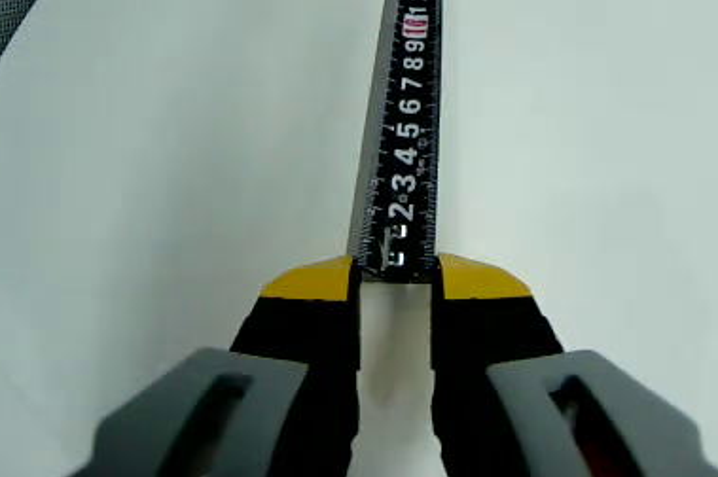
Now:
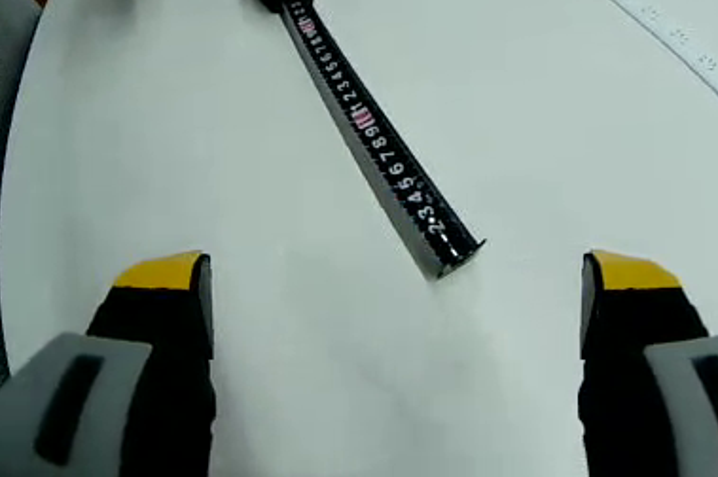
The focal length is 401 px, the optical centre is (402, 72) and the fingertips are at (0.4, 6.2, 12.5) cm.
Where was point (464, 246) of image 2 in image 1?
[414, 260]
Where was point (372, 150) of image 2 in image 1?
[396, 67]
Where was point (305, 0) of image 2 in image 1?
out of view
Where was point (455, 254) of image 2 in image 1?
[398, 263]
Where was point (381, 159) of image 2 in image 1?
[399, 85]
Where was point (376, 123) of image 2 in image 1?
[425, 40]
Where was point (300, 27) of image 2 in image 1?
out of view
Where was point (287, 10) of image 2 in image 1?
out of view
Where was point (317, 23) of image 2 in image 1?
out of view
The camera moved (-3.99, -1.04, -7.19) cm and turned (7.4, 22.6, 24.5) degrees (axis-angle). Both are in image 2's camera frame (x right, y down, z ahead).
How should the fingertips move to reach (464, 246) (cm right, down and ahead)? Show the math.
Match in image 1: (414, 260)
Lens distortion: significant, but it mostly cancels in the depth
Corrected for the turn = (414, 260) rotated by (-7.4, -22.6, -24.5) degrees = (349, 343)
Disparity in x = 349 - 464 = -115 px
Pixels from centre = 349 - 402 = -53 px
Depth = (focal length * move right - pixels from centre * move ahead) / disparity = (401 * (-3.99) - (-53) * (-7.19)) / (-115) = (-1599.99 - 381.07) / (-115) = -1981.06 / (-115) = 17.2 cm
Right of the camera ≈ 2.9 cm
Down from the camera ≈ 8.1 cm
From the fingertips = (right, down, depth) - fingertips = (2.9, 8.1, 17.2) - (0.4, 6.2, 12.5) = (2.5, 1.9, 4.7) cm
Is that point where the fingertips would close? no
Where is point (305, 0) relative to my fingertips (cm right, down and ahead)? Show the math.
Match in image 1: out of view, so can't triangulate
Depth by eye ≈ 31.8 cm
Right of the camera ≈ -7.9 cm
Down from the camera ≈ -5.9 cm
From the fingertips = (right, down, depth) - fingertips = (-7.9, -5.9, 31.8) - (0.4, 6.2, 12.5) = (-8.3, -12.1, 19.3) cm
Is that point where the fingertips would close? no
